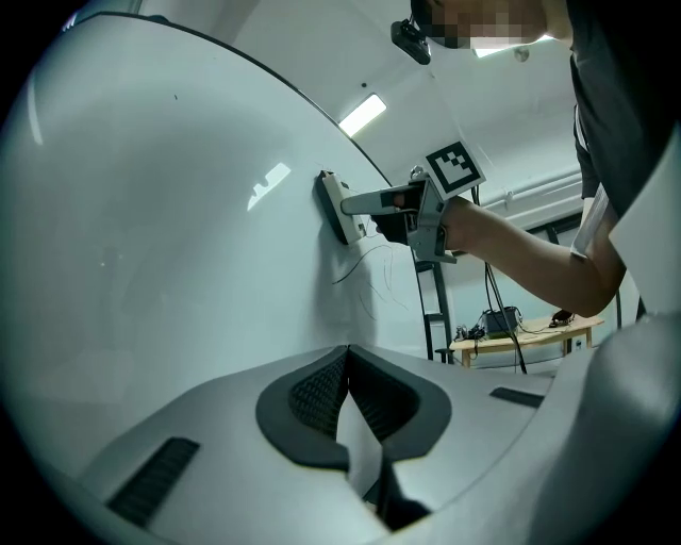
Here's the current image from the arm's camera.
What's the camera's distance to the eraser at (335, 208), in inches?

9.1

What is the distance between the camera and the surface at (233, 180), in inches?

5.5

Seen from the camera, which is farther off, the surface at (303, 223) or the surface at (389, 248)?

surface at (389, 248)

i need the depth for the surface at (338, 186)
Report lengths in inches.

8.8

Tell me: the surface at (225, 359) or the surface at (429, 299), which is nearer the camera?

surface at (225, 359)

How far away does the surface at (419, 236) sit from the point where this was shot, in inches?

8.0

